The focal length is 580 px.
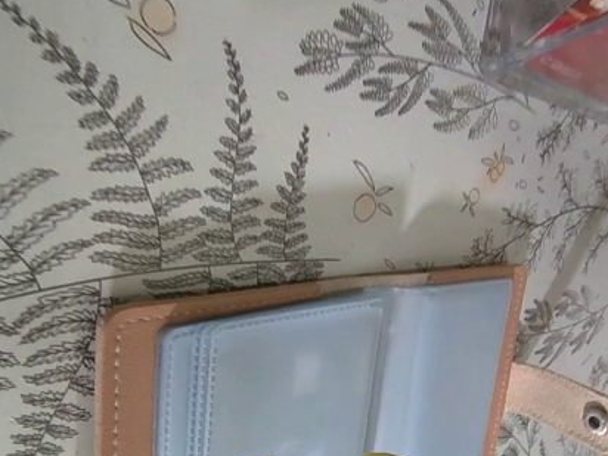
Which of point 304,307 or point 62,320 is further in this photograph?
point 304,307

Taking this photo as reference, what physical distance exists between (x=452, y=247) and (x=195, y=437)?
108 millimetres

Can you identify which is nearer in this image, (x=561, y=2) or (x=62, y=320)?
(x=62, y=320)

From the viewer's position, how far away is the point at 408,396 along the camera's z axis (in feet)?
0.561

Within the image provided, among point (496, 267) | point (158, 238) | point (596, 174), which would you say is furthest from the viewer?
point (596, 174)

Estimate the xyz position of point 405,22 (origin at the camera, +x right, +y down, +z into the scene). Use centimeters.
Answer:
(2.7, -5.5, 15.8)

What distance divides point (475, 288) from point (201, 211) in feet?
0.333

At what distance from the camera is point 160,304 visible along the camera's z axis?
117 millimetres

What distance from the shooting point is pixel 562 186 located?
0.234 m

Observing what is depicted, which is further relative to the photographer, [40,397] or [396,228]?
[396,228]

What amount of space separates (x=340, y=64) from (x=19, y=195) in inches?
3.19

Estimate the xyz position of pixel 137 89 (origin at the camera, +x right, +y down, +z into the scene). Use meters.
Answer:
(-0.032, -0.027, 0.114)

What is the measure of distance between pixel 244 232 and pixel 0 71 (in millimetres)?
59

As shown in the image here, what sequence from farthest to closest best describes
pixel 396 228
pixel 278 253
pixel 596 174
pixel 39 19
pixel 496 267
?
pixel 596 174 > pixel 496 267 > pixel 396 228 > pixel 278 253 > pixel 39 19

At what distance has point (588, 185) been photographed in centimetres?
24.9

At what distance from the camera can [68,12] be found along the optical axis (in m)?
0.103

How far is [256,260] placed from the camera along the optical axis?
0.139m

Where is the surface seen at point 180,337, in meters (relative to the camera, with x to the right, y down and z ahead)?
(-0.025, 0.022, 0.117)

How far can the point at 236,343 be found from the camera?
124mm

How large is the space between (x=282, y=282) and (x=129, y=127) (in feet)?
0.178

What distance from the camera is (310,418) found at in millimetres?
143

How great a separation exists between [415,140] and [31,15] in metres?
0.105

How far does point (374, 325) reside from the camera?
15.3cm
